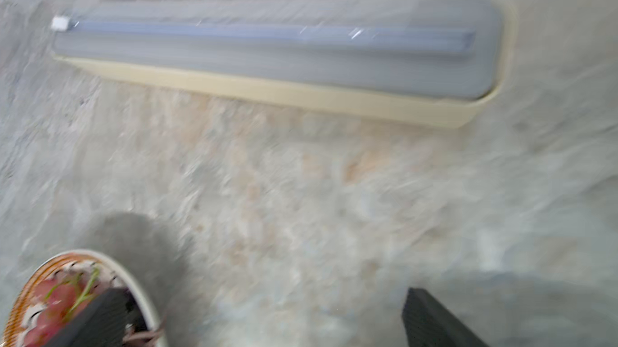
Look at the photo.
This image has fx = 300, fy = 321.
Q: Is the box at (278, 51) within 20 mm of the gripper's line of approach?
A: nope
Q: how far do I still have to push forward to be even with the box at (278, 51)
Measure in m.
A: ~0.134 m
